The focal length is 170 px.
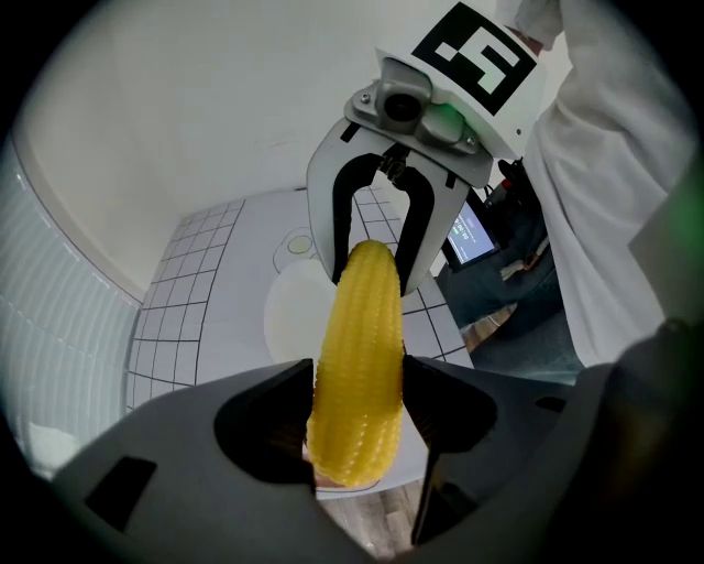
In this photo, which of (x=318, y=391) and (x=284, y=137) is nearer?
(x=318, y=391)

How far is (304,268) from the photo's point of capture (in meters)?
0.25

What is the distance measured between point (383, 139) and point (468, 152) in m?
0.05

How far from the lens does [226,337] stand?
20.0 cm

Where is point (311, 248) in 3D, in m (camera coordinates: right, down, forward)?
(-0.075, -0.058, 0.293)

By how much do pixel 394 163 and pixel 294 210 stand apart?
31.6 cm

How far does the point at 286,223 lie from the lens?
1.091ft

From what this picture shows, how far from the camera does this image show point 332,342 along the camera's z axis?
8.7 cm

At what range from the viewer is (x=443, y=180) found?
88 millimetres

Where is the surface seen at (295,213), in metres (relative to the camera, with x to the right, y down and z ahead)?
(-0.132, -0.153, 0.351)

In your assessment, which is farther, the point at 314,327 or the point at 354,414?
the point at 314,327

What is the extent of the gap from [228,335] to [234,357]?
3.6cm

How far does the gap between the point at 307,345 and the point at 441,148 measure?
0.23 metres

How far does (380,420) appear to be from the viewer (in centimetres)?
6.2

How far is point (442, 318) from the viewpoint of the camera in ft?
0.73

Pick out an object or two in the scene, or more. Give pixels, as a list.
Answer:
- black-and-white marker cube [480,55]
- white mat [186,296]

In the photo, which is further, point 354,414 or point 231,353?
point 231,353

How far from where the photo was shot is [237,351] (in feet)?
0.63
